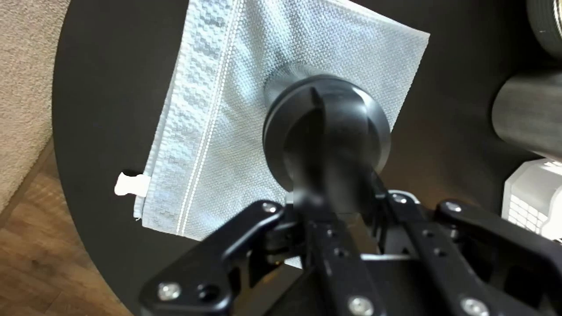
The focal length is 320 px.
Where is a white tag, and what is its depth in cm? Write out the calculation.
Location: (131, 184)
Edge pixels: (116, 183), (148, 186)
Span in the image = sqrt((148 - 116)**2 + (186 - 183)**2) = 32 px
Real span ~ 4.6 cm
Distance = focal length * real span / span in the image = 320 * 4.6 / 32 = 46.0 cm
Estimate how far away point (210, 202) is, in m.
0.50
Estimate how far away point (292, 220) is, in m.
0.12
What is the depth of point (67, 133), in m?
0.45
